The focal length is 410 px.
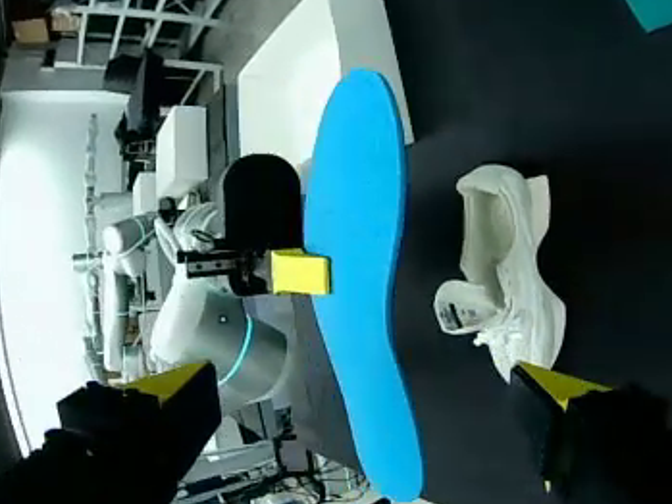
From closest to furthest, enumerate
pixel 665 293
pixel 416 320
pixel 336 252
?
1. pixel 336 252
2. pixel 665 293
3. pixel 416 320

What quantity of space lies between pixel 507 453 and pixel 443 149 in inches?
19.24

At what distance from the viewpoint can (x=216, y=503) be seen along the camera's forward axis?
2031mm

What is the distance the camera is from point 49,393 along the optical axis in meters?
3.474

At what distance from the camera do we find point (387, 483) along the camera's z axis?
0.228m

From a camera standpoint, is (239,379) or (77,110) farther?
(77,110)

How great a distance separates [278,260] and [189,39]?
4.833 metres

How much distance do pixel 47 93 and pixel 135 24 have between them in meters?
1.363

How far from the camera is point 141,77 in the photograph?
313.2 cm

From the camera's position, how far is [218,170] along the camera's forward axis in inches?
55.99

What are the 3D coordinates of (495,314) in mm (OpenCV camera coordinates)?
(179, 73, 428)

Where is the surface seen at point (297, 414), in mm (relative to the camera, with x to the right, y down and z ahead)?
(-113, 459, 1074)

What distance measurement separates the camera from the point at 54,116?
3.761 m

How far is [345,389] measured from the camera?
24.1 cm

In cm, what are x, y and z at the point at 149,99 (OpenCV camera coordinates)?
(-164.5, -128.9, 306.8)

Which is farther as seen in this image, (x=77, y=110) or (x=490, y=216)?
(x=77, y=110)

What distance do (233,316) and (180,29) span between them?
16.452 ft

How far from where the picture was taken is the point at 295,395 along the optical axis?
107.0 centimetres

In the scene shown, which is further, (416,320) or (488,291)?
(416,320)

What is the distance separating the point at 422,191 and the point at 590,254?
0.294 m

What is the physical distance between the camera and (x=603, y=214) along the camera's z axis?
1.316 ft

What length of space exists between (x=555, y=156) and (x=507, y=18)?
21.6 cm

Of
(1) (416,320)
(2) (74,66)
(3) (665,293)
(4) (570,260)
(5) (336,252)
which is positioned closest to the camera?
(5) (336,252)
